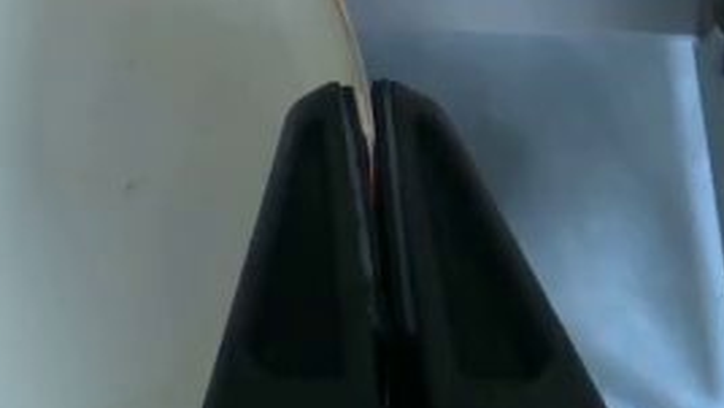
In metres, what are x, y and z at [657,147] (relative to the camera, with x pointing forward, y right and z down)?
(0.869, 0.282, -0.056)

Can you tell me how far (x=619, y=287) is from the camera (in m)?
0.891

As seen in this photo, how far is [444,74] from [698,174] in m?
0.256

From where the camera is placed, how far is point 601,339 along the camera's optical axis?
0.902 metres

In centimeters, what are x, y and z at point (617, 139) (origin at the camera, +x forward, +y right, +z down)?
(87.5, 24.6, -6.4)

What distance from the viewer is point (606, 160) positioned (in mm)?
880

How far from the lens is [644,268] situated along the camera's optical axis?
0.884m

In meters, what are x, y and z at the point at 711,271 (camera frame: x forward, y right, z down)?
(0.869, 0.329, 0.062)

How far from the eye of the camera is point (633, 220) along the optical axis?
0.881 metres

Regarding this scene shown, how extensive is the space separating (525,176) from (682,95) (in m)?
0.165

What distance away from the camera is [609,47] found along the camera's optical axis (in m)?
0.866

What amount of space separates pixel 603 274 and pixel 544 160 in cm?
12.4

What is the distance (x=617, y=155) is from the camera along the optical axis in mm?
877

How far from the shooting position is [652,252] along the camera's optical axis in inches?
34.65

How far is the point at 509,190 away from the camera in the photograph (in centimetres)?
89.6
